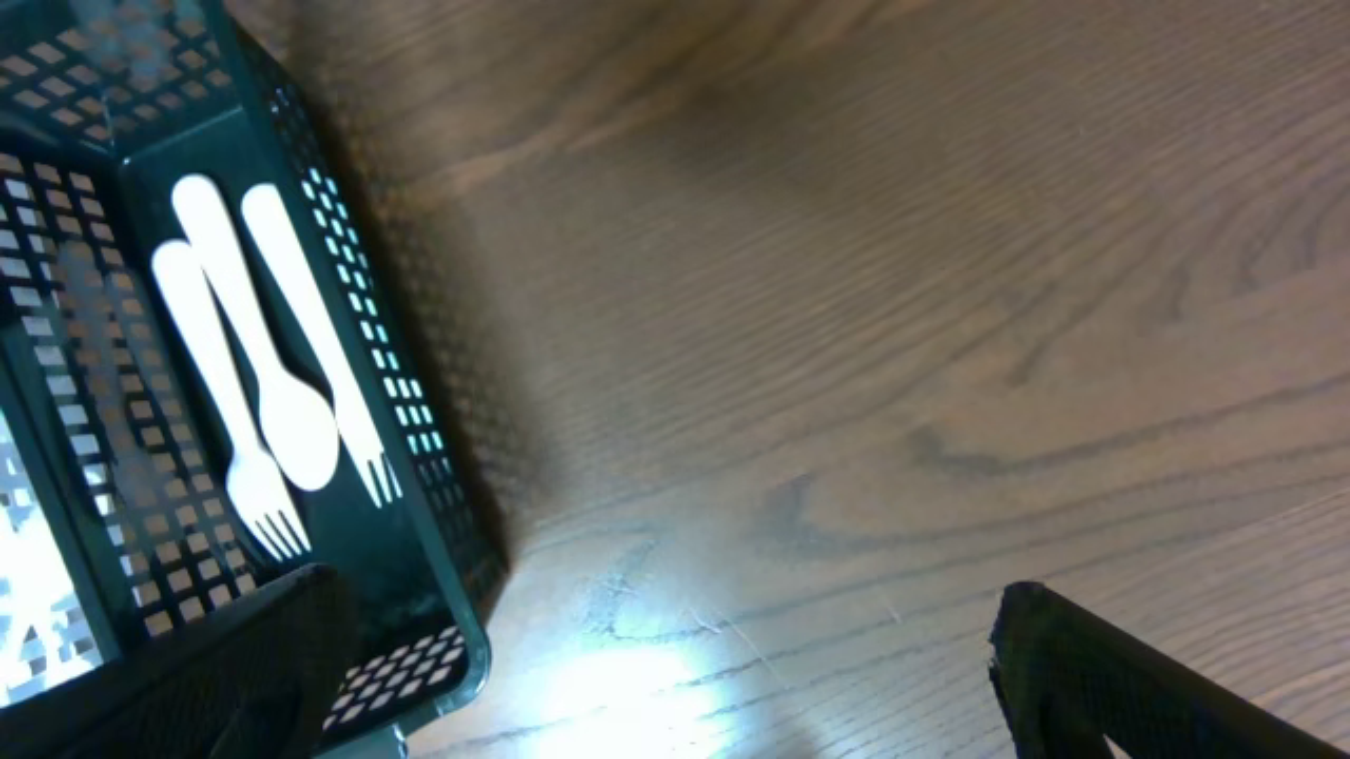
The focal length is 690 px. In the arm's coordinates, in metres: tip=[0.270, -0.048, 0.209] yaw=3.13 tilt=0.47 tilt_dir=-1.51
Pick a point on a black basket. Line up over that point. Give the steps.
Black basket: pixel (148, 98)
Where the gripper would land: (688, 473)
Offset right in the image ≈ -0.238 m
Offset up in the image ≈ 0.165 m
Image right, in the arm's axes = (cos(yaw), sin(yaw)) = (cos(3.13), sin(3.13)) = (-1.000, 0.012)
Image up, in the arm's axes = (-sin(yaw), cos(yaw)) = (-0.012, -1.000)
Move = offset right * image right + offset up * image up = -0.238 * (-1.000, 0.012) + 0.165 * (-0.012, -1.000) = (0.236, -0.168) m
Target = tip + move = (0.270, -0.048) + (0.236, -0.168) = (0.506, -0.216) m
Length of the move = sqrt(0.236^2 + (-0.168)^2) = 0.290 m
Lined up before moving (within 0.02 m)? 0.290 >= 0.02, so no
